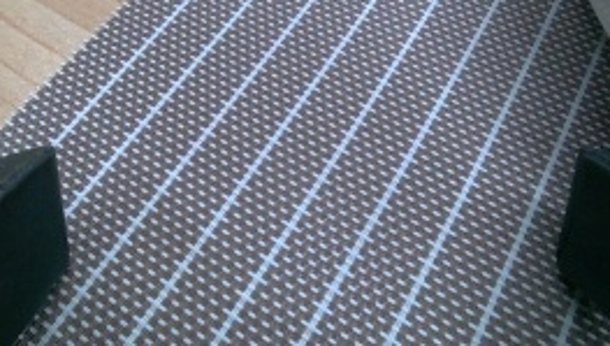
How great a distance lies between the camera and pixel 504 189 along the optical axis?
0.104m

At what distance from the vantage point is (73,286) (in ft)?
0.299

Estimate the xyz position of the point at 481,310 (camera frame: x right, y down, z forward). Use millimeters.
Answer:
(31, 24, 95)

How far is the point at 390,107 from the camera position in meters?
0.110

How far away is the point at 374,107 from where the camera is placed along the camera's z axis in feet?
0.360

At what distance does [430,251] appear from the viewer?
0.098 metres

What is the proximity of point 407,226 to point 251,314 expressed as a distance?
34mm

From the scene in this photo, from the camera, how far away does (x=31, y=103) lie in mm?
105

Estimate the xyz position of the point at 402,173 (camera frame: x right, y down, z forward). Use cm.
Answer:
(2.0, 0.0, 10.4)

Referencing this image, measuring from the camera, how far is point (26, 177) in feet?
0.227

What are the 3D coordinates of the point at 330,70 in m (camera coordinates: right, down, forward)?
(0.006, -0.023, 0.113)

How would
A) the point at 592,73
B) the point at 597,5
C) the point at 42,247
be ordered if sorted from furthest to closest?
1. the point at 592,73
2. the point at 597,5
3. the point at 42,247

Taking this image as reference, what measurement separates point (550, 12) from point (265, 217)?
0.085 meters

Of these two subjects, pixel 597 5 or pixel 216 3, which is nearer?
pixel 597 5

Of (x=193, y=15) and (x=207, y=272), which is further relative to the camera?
(x=193, y=15)

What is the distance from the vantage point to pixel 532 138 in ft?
0.359

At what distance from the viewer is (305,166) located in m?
0.104

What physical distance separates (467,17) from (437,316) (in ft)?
0.230

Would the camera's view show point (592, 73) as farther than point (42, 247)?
Yes

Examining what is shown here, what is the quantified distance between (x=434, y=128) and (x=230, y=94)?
0.146 ft

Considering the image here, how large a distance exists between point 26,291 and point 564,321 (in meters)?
0.090

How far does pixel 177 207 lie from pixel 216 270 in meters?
0.015

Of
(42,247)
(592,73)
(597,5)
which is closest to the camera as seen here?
(42,247)
